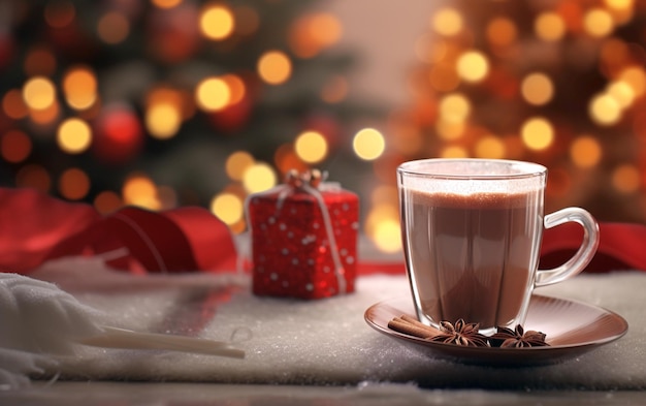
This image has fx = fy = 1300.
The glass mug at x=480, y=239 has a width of 11.1 centimetres.
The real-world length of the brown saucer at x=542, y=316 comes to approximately 14.6 centimetres.
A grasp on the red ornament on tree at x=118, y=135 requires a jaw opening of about 6.1 centimetres.
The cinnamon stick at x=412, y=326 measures 1.0 centimetres across.
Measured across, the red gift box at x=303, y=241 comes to 7.4 centimetres.
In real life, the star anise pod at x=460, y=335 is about 3.2 centimetres long.
